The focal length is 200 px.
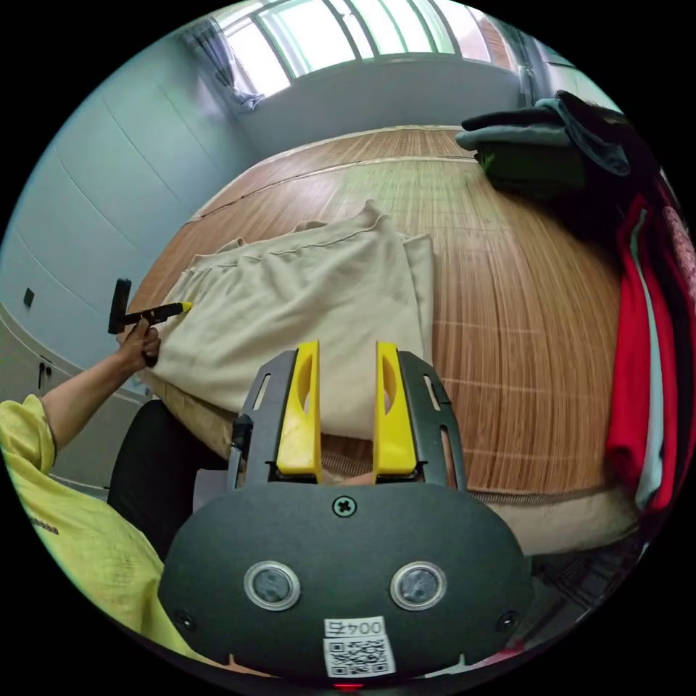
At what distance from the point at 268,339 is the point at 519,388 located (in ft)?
1.007

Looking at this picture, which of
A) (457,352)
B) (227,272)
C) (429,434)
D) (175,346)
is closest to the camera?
(429,434)

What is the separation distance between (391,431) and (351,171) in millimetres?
759

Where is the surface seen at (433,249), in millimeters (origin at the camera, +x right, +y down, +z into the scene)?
(137, -169, 288)

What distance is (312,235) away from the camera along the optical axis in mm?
357

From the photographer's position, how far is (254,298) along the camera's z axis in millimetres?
311

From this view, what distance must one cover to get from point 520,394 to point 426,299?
15.9 cm

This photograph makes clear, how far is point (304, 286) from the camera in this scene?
11.27 inches

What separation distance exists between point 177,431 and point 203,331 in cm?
27.3

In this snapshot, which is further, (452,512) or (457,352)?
(457,352)

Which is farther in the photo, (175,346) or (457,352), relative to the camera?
(175,346)

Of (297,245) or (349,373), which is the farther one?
(297,245)

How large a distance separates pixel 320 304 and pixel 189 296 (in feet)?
1.319

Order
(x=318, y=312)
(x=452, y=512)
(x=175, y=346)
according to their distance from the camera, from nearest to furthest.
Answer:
(x=452, y=512) < (x=318, y=312) < (x=175, y=346)

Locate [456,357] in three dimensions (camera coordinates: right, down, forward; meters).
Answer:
(0.123, 0.005, 0.211)

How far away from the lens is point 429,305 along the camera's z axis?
0.233 m

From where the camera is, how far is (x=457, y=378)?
0.202m

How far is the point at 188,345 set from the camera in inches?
11.38

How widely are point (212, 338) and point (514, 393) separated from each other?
42.3cm

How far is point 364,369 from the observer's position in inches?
8.45

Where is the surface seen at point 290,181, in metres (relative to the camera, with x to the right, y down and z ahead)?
(-0.236, -0.683, 0.609)

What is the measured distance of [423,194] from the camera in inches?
14.17

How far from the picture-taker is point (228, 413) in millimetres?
262
